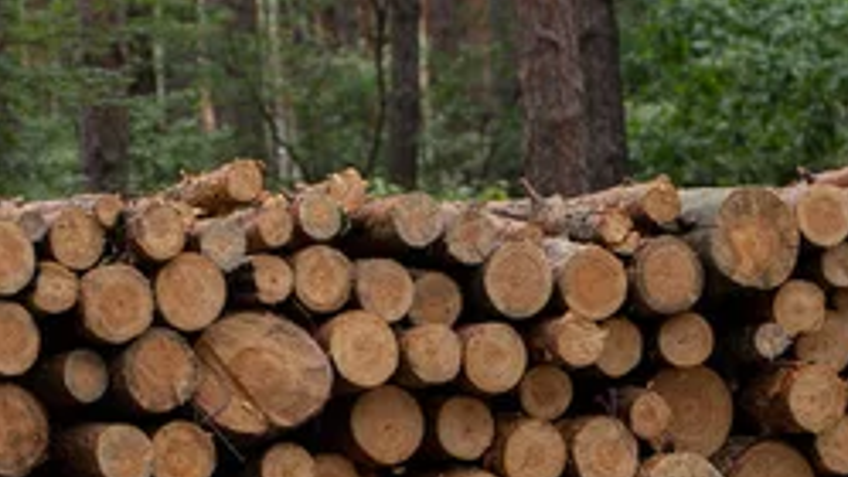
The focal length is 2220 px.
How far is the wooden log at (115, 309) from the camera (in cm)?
670.3
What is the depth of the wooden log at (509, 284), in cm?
731.6
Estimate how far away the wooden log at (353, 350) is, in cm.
704.7
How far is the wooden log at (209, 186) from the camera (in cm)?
737.5
